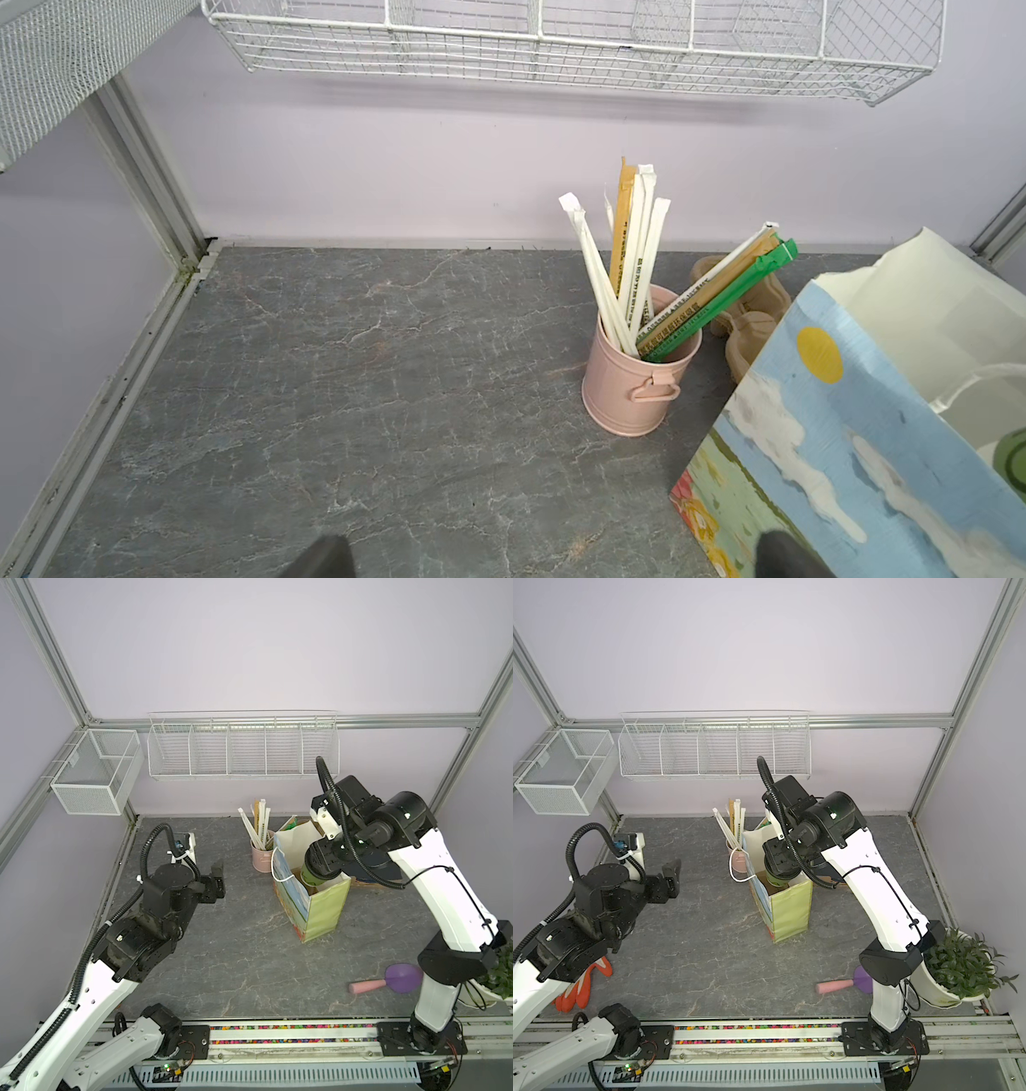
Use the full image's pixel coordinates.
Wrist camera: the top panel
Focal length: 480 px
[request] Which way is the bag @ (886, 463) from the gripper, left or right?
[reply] right
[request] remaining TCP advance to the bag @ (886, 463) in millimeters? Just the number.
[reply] 118
